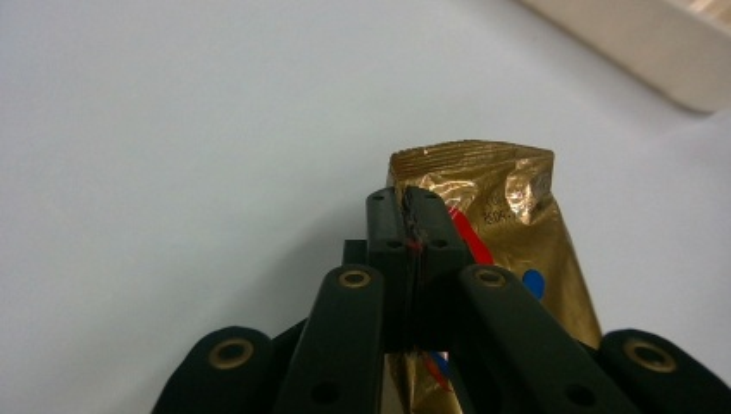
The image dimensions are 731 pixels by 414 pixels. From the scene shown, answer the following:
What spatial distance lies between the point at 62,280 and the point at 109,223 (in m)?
0.03

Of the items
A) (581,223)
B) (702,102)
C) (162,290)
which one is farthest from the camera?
(702,102)

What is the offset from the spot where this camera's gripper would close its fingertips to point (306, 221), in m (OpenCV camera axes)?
(-0.039, -0.001, 0.070)

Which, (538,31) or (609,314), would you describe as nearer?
(609,314)

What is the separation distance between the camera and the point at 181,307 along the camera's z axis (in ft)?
0.53

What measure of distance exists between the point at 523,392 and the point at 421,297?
0.107 ft

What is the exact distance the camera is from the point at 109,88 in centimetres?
21.5

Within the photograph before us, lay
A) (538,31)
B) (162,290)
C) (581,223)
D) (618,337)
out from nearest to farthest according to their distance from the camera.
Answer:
(618,337), (162,290), (581,223), (538,31)

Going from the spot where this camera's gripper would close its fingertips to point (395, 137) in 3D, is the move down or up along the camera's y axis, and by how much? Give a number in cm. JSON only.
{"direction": "up", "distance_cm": 4.6}

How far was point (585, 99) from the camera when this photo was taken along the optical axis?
0.743 feet

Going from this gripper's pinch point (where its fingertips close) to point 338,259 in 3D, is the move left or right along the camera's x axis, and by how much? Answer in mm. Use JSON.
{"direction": "left", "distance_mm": 22}

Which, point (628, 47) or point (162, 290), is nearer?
point (162, 290)

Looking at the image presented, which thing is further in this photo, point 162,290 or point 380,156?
point 380,156

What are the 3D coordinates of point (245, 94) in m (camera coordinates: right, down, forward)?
(-0.070, -0.066, 0.217)

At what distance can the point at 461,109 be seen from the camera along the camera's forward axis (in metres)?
0.22

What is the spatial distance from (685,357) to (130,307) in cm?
18.5

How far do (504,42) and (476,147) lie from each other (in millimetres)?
170

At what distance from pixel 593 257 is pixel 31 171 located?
0.28 meters

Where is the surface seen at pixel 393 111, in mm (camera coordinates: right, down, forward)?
(16, -56, 216)

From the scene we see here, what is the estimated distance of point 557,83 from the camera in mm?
231

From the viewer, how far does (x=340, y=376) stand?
50mm

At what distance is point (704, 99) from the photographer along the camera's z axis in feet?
0.70

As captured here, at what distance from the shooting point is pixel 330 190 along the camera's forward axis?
7.54 inches

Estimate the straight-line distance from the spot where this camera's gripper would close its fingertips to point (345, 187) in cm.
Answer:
8.4

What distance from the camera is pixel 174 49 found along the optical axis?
0.23 m

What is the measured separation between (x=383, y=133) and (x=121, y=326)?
0.15 m

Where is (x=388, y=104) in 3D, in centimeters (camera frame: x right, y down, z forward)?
(1.3, -6.0, 21.8)
